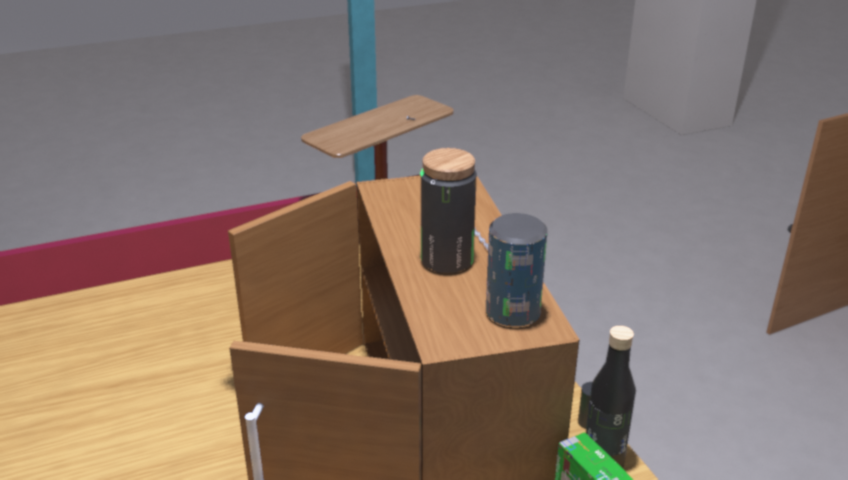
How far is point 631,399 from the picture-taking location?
118.9 centimetres

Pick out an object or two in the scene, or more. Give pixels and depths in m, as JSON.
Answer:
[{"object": "can", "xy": [515, 269], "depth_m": 0.989}]

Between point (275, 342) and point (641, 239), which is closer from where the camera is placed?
point (275, 342)

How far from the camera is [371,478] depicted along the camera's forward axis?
1069 millimetres

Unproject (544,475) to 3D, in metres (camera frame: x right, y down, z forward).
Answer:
(0.152, 0.297, 1.116)

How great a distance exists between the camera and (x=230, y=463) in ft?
4.179

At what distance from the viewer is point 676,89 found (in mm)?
3980

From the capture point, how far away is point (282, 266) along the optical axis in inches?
51.49

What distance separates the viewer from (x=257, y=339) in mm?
1329

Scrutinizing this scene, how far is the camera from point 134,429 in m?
1.334

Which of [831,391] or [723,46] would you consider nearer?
[831,391]

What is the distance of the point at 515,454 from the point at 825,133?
5.663 feet

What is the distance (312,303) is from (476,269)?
1.134 ft

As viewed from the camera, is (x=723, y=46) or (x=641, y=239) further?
(x=723, y=46)

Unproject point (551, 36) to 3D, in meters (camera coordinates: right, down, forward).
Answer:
(0.753, -1.201, 5.222)

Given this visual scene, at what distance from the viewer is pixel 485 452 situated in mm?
1071

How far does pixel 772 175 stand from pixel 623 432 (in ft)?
9.112

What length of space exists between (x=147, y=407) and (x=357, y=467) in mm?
469
